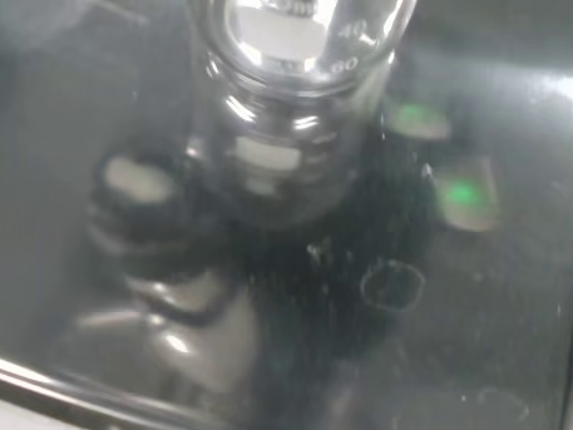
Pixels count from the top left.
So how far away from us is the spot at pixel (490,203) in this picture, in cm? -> Close to 16.6 cm.
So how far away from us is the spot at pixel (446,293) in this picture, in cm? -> Close to 15.9 cm.
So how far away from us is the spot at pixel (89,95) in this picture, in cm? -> Close to 16.8 cm.
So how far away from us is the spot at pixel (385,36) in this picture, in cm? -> Close to 17.6 cm.
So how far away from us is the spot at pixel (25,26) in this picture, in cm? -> Close to 17.2 cm.
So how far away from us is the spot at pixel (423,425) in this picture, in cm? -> Close to 14.9 cm.
